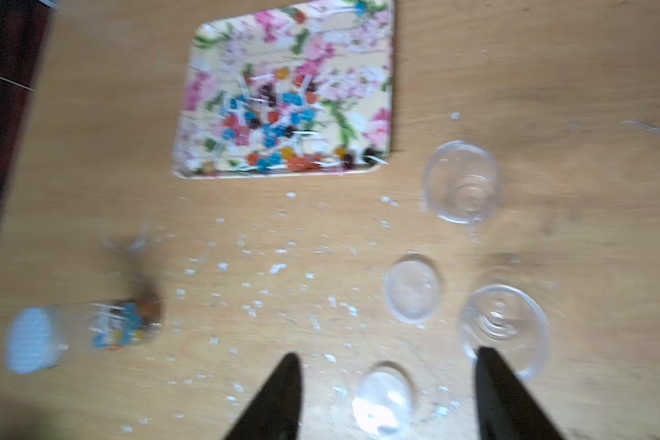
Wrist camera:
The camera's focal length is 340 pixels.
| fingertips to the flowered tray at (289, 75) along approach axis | 379 millimeters |
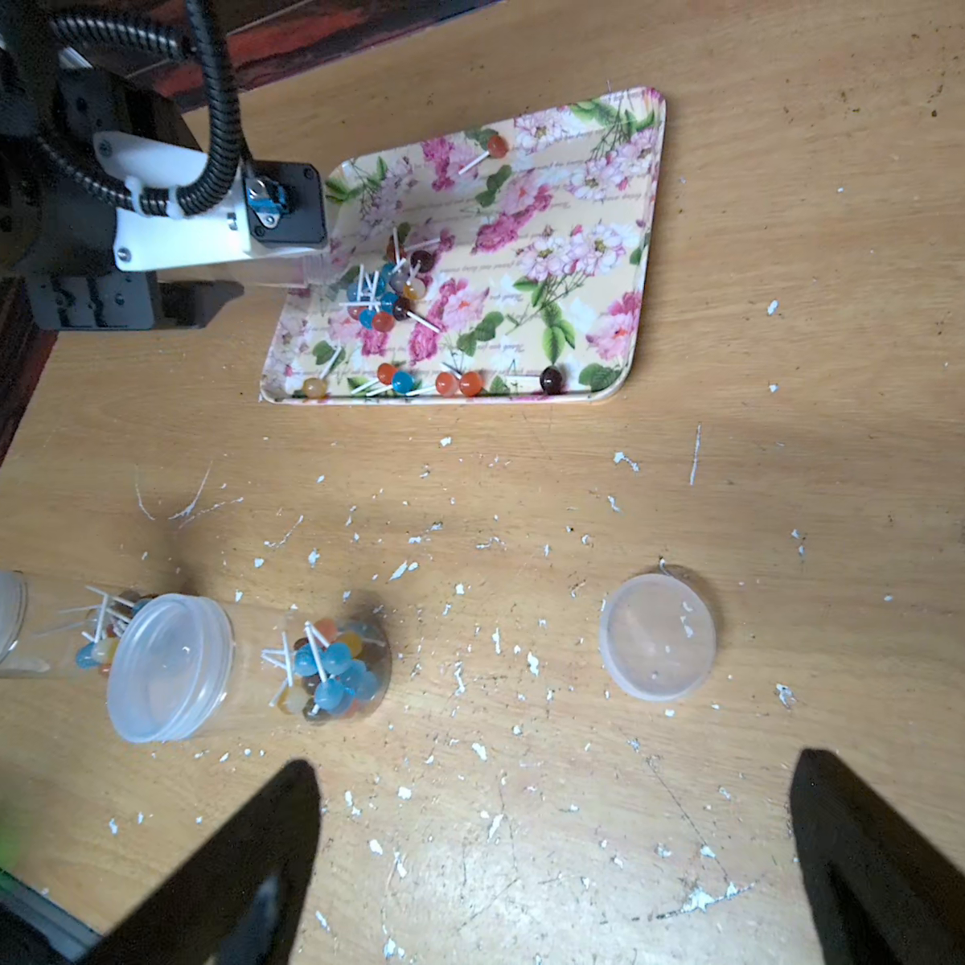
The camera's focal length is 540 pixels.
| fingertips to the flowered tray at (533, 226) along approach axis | 341 millimeters |
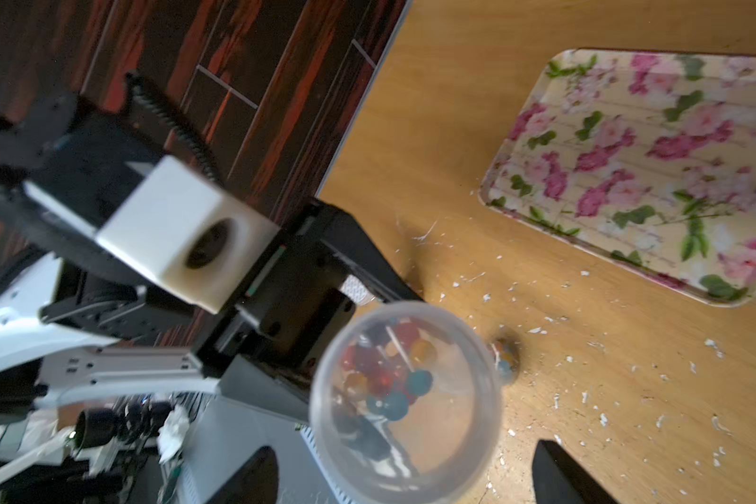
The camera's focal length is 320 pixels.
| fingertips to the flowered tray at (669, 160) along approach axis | 286 millimeters |
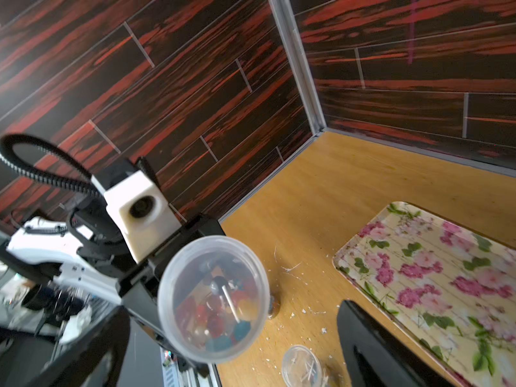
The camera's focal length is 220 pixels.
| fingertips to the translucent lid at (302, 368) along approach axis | 110 millimeters |
